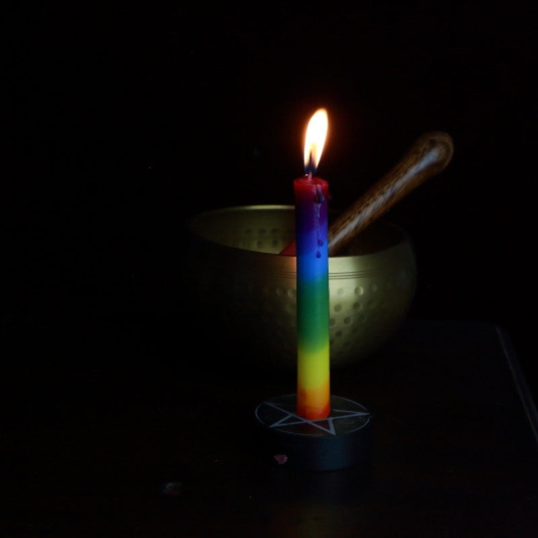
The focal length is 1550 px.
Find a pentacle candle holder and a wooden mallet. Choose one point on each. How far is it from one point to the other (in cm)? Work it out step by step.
Pentacle candle holder: pixel (313, 434), depth ≈ 97.1 cm
Wooden mallet: pixel (389, 189), depth ≈ 110.9 cm
Difference in the image plane ≈ 17.1 cm
Depth difference = 110.9 - 97.1 = 13.8 cm
Distance = √(difference in the image plane² + depth difference²) = √(17.1² + 13.8²) = 22.0 cm
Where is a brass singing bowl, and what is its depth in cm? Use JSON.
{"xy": [269, 286], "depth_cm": 105.9}
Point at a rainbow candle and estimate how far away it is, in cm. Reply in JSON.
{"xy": [312, 281], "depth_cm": 97.0}
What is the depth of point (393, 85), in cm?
129.6
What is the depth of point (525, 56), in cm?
128.4
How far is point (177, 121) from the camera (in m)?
1.317
